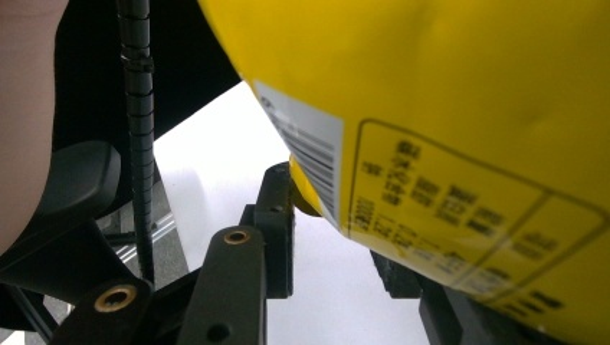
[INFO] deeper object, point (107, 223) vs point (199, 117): Point (107, 223).
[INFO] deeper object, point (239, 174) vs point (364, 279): Point (239, 174).
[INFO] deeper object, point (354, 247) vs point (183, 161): Point (183, 161).
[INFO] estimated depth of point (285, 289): 8.8 cm.
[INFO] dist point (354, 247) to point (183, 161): 23.9 cm.
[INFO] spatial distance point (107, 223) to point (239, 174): 135.8 cm.
